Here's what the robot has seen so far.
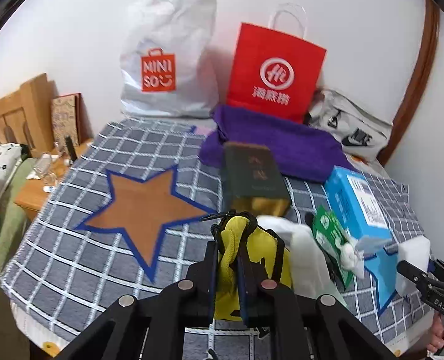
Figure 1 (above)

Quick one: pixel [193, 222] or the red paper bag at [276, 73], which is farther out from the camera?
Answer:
The red paper bag at [276, 73]
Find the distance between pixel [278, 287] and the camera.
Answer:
7.0 centimeters
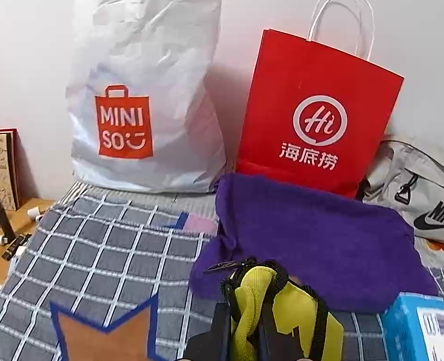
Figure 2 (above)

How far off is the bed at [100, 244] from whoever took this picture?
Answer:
33.9 centimeters
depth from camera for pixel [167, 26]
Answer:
28.8 centimeters
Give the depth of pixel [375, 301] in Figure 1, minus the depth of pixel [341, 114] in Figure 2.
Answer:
-21.4 centimeters
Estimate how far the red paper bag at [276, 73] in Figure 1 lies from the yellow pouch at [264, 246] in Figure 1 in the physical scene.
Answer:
44.4 centimeters
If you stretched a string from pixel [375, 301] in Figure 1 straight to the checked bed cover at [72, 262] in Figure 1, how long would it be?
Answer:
43.7 centimeters
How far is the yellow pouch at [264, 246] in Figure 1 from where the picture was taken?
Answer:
13.4 centimeters
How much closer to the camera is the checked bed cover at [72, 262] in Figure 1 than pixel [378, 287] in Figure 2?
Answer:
16.9 centimeters
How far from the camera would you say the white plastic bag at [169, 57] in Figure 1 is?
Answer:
32.9 centimeters
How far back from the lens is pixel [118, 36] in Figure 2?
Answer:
28.6 centimeters
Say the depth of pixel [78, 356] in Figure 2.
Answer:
21.0 centimeters
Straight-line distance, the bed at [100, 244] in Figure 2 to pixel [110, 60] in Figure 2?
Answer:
23.3 centimeters
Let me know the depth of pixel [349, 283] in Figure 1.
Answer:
20.4 centimeters
